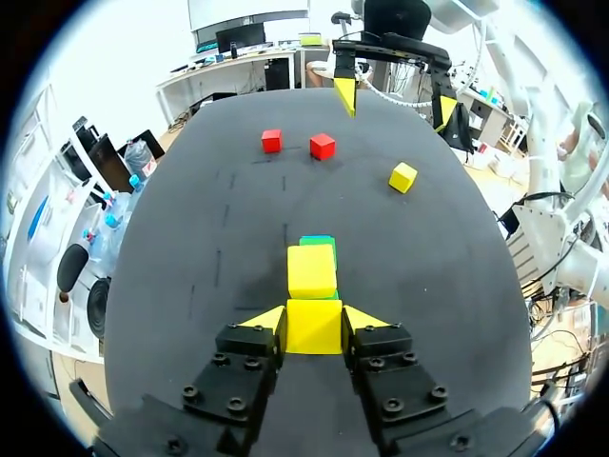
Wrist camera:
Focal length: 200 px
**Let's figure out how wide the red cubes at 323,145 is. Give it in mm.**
42 mm.

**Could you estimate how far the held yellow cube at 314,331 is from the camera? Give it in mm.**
107 mm.

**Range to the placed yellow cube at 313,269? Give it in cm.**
13 cm.

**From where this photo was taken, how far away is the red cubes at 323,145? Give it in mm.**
294 mm.

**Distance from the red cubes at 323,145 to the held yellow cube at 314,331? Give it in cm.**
27 cm.

